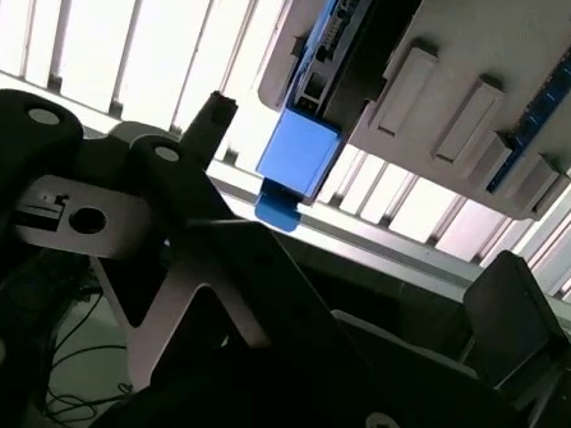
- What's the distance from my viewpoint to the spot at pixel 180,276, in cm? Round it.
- Somewhere near 9 cm.
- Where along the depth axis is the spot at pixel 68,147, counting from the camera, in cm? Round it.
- Somewhere near 10 cm.
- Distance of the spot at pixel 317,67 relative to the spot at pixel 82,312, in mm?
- Best guess: 1350 mm.
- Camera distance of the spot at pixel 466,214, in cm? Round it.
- 35 cm from the camera.
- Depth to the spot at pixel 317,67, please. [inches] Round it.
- That's 6 in.
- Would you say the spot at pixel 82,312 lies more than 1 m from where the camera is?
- yes
